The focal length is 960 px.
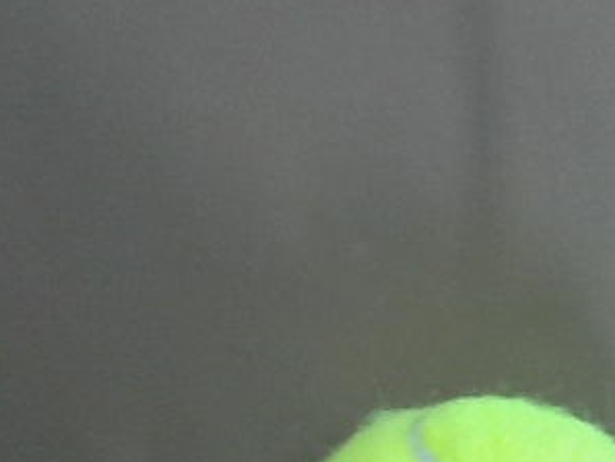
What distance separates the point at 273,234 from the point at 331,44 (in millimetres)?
36

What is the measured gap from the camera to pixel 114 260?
0.590 ft

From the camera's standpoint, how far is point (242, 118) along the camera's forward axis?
0.175 metres

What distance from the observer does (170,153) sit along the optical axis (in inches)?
6.95

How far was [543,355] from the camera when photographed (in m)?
0.176

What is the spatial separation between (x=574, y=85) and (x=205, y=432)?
0.093m

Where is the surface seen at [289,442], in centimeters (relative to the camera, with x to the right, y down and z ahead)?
(-0.3, 3.9, 18.2)

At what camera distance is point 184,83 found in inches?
6.88

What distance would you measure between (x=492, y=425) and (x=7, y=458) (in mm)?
94

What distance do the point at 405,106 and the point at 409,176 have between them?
0.013 meters

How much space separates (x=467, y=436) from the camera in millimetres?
138

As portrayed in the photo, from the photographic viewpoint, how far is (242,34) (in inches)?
6.80

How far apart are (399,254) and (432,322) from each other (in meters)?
0.014

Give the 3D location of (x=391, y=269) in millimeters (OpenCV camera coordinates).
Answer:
(15, 7, 176)

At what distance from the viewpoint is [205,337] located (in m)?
0.180

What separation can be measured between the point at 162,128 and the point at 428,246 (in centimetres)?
5.3

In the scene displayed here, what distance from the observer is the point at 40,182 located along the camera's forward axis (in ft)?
0.587

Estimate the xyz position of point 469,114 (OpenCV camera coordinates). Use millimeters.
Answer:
(29, -21, 171)
